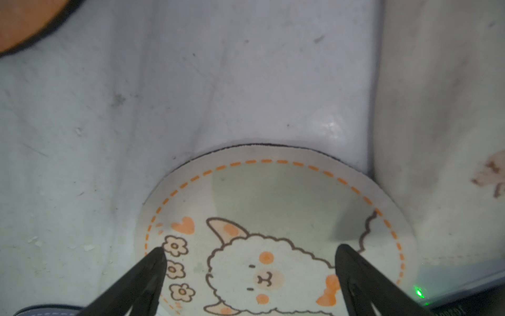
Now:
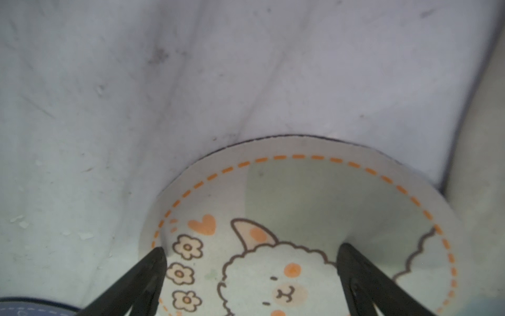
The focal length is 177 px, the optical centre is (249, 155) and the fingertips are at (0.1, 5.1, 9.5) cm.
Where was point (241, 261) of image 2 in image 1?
[221, 253]
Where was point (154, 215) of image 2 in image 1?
[142, 222]
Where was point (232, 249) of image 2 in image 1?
[211, 244]
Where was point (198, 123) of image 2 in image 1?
[159, 147]
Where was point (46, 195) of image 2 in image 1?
[52, 217]
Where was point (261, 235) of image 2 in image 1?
[234, 230]
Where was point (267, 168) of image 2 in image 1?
[227, 174]
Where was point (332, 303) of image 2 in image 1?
[308, 284]
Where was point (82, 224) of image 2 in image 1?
[84, 238]
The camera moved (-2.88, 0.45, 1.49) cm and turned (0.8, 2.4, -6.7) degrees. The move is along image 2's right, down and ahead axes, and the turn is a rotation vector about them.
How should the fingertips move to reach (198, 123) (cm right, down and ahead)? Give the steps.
Match in image 1: (159, 147)
Lens distortion: small
With the camera's turn undone = (159, 147) rotated by (-0.8, -2.4, 6.7) degrees = (151, 138)
Parallax in x = 151 - 198 = -47 px
Pixels from centre = 151 - 249 = -98 px
Depth = (focal length * move right - pixels from centre * move ahead) / parallax = (177 * (-2.88) - (-98) * 1.49) / (-47) = (-509.76 - (-146.02)) / (-47) = -363.74 / (-47) = 7.7 cm
Right of the camera = (x - centre x) * depth / focal length = (198 - 249) * 7.7 / 177 = -2.2 cm
Down from the camera = (y - centre y) * depth / focal length = (123 - 155) * 7.7 / 177 = -1.4 cm
Offset = (right, down, depth) - fingertips = (-2.2, -1.4, 7.7) - (0.1, 5.1, 9.5) = (-2.3, -6.5, -1.8) cm
Is that point where the fingertips would close? no
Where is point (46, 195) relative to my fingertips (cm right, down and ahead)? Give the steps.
Match in image 1: (52, 217)
Lens distortion: small
With the camera's turn undone = (52, 217) rotated by (-0.8, -2.4, 6.7) degrees = (27, 198)
Parallax in x = 27 - 46 = -19 px
Pixels from centre = 27 - 249 = -222 px
Depth = (focal length * move right - pixels from centre * move ahead) / parallax = (177 * (-2.88) - (-222) * 1.49) / (-19) = (-509.76 - (-330.78)) / (-19) = -178.98 / (-19) = 9.4 cm
Right of the camera = (x - centre x) * depth / focal length = (46 - 249) * 9.4 / 177 = -10.8 cm
Down from the camera = (y - centre y) * depth / focal length = (195 - 155) * 9.4 / 177 = 2.1 cm
Offset = (right, down, depth) - fingertips = (-10.8, 2.1, 9.4) - (0.1, 5.1, 9.5) = (-10.9, -3.0, -0.1) cm
Is that point where the fingertips would close? no
